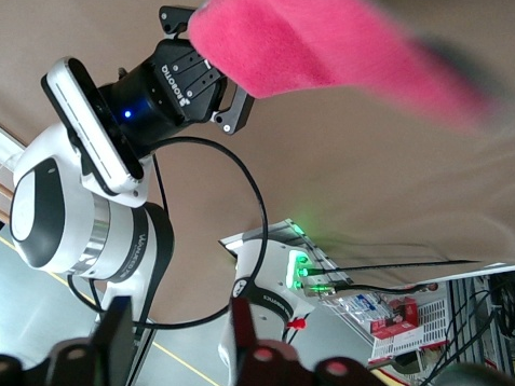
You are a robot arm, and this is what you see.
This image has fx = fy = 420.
Which way and how far, horizontally and vertically, to line the fingers up with the towel @ x=283, y=27? Roughly is fine.
6 centimetres to the right / 14 centimetres up
How far to go forward till I'm level with the towel @ x=283, y=27? Roughly is fine.
About 12 centimetres
